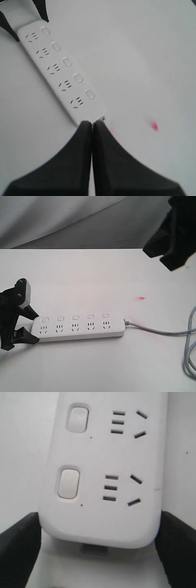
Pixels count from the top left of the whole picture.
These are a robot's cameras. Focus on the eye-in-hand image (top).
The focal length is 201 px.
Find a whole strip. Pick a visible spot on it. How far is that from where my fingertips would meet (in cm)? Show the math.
Where the fingertips would meet: pixel (92, 145), depth ≈ 12.0 cm
Whole strip: pixel (61, 71), depth ≈ 41.2 cm
Ahead = object depth − fingertip depth = 41.2 − 12.0 = 29.2 cm
Right of the fingertips ≈ -6.0 cm
Down from the fingertips ≈ -7.0 cm
Total distance = √(ahead² + right² + down²) = √(29.2² + (-6.0)² + (-7.0)²) = 30.6 cm
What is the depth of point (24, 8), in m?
0.468
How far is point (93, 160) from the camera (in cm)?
10.8
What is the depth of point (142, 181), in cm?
5.8
